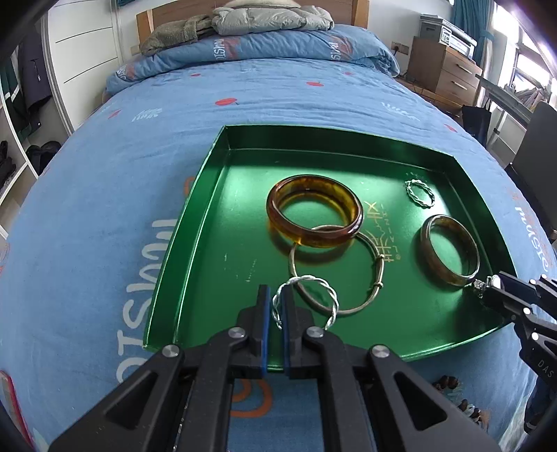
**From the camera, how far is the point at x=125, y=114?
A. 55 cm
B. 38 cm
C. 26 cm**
B

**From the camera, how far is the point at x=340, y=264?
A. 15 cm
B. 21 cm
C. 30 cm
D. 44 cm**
A

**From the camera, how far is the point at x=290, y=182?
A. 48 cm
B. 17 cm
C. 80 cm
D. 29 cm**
B

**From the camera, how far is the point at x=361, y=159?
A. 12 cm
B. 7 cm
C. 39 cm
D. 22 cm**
D

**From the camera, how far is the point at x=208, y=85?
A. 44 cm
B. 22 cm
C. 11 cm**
A

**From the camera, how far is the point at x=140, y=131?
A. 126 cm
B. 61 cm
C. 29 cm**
C

